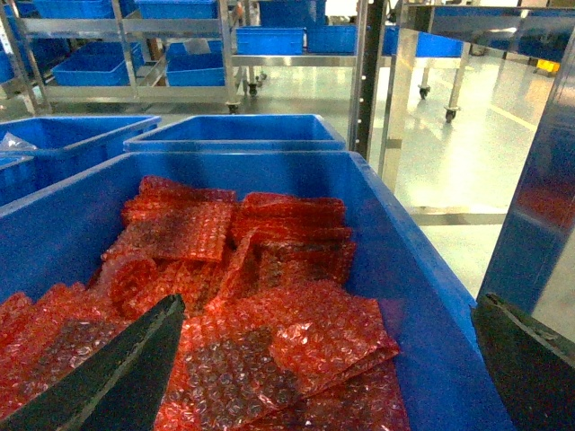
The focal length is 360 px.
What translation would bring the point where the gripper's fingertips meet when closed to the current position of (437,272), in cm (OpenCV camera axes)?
(7.6, 0.6, 11.0)

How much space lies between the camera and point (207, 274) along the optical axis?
0.376m

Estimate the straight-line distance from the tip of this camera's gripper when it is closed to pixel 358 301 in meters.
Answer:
0.207

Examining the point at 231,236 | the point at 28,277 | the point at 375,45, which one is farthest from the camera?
the point at 375,45

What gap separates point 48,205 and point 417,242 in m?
0.340

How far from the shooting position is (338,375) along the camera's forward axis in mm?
236

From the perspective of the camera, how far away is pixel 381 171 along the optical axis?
830 millimetres

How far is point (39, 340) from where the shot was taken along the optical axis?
24.0 cm

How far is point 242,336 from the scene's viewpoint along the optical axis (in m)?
0.264

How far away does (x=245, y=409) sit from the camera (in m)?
0.214

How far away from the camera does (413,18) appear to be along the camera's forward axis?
639 mm

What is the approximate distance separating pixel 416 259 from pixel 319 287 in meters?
0.106

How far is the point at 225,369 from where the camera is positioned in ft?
0.780

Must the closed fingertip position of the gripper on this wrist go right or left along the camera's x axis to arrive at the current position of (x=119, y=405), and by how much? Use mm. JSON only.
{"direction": "left", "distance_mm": 43}

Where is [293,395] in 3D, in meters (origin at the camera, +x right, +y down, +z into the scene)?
(0.000, 0.107, 0.223)

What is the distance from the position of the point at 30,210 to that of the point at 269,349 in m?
0.256

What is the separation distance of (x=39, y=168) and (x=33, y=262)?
28.4 cm

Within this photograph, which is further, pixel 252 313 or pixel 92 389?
pixel 252 313

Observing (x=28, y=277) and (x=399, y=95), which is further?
(x=399, y=95)

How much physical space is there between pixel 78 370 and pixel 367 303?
25.3 centimetres

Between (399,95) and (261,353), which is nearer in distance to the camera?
(261,353)

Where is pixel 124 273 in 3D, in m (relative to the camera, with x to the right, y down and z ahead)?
(-0.158, 0.047, 0.338)

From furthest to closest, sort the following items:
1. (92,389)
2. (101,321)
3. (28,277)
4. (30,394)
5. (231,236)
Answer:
(231,236)
(28,277)
(101,321)
(30,394)
(92,389)

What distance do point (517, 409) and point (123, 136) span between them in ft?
2.662

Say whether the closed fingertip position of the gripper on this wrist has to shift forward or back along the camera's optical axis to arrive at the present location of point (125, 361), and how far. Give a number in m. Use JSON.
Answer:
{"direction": "back", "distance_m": 0.029}

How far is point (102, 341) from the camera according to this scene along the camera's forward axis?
250mm

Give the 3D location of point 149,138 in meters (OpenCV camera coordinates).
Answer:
(-0.250, -0.148, 0.628)
